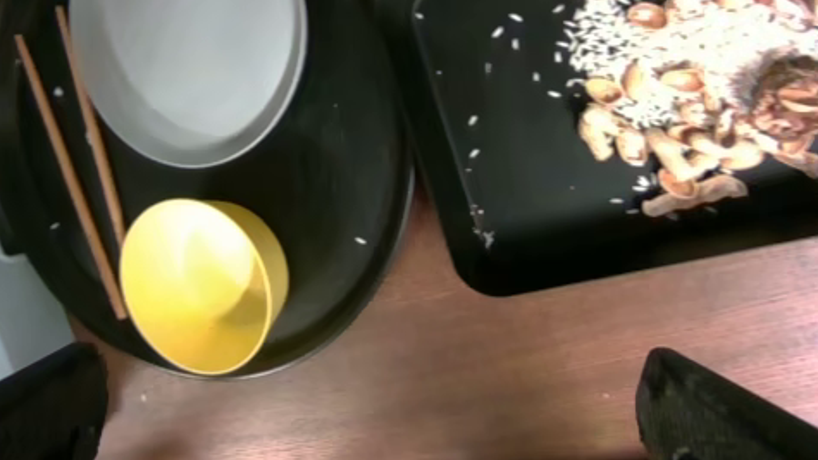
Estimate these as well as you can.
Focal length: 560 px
how far left-right is the plate located at <188, 0> relative to the hand
[A] right by 13 centimetres [B] left by 13 centimetres
[B] left by 13 centimetres
Forward distance along the gripper's axis, fingertips to the plate located at <188, 0>?
[A] 64 centimetres [B] 32 centimetres
[B] 32 centimetres
